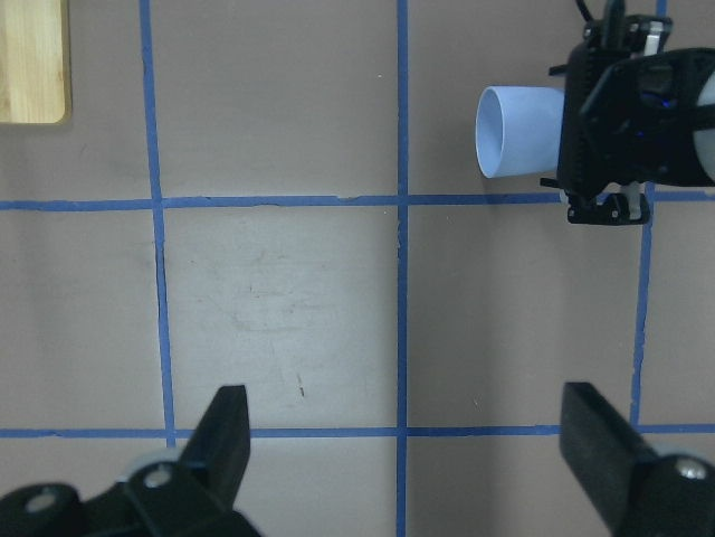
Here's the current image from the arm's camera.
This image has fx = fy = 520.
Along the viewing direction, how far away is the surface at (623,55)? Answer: From the lens, the surface at (623,55) is about 32.1 cm away.
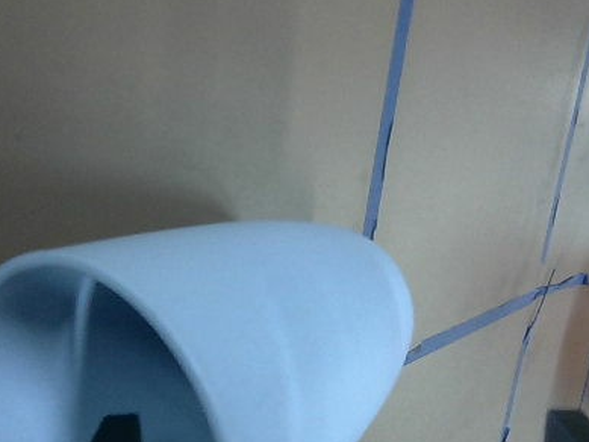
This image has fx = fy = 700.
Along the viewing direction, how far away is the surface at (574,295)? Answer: From the lens, the surface at (574,295) is about 57.6 cm away.
